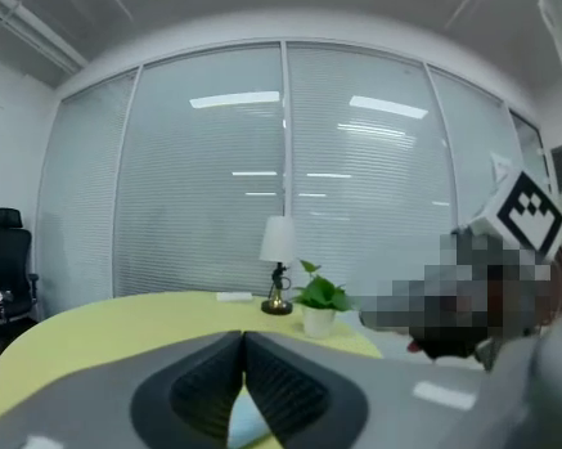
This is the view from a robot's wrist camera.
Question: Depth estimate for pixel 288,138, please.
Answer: 41.0 in

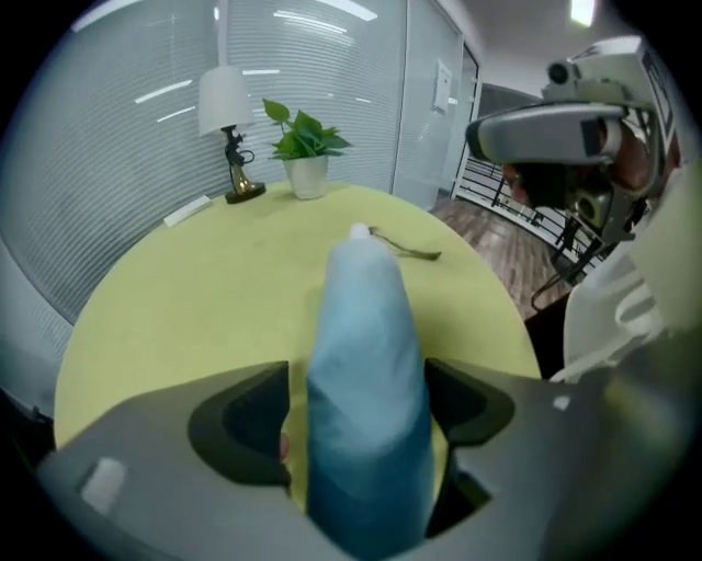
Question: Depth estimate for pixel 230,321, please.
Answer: 5.8 in

